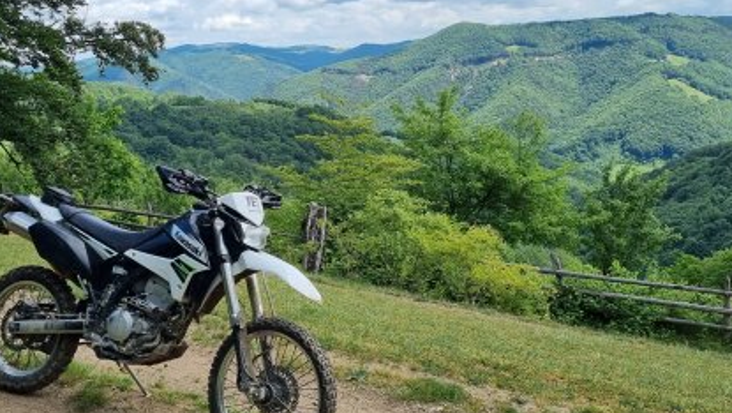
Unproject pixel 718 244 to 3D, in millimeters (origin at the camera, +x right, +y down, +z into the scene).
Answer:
(32234, 3451, 82179)

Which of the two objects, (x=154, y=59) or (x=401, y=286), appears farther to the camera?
(x=154, y=59)

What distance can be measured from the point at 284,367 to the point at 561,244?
39.7 meters

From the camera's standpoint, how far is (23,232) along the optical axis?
610cm

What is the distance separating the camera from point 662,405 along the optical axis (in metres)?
8.29

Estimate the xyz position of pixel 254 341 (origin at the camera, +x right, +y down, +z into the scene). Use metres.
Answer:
(-0.69, 0.84, 5.25)

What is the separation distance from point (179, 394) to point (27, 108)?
20.8m

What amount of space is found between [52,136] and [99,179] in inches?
87.0

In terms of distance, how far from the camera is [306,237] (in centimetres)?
2343

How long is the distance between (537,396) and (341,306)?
6772mm

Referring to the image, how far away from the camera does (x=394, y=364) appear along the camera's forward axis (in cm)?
868

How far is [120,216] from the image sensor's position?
89.1ft

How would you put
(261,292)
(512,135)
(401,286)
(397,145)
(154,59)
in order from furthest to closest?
(512,135) → (397,145) → (154,59) → (401,286) → (261,292)

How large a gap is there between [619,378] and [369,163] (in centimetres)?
2110

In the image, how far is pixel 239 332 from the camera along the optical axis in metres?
5.17

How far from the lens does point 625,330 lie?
22.6 m

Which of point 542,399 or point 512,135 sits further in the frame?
point 512,135

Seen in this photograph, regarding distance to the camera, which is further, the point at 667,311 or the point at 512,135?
the point at 512,135

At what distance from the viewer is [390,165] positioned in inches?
1228

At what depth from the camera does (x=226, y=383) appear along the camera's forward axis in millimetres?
5406

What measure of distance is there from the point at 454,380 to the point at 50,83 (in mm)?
20980

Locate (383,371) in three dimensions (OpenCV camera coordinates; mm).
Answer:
(160, 1579, 8237)

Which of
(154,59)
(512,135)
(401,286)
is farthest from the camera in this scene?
(512,135)
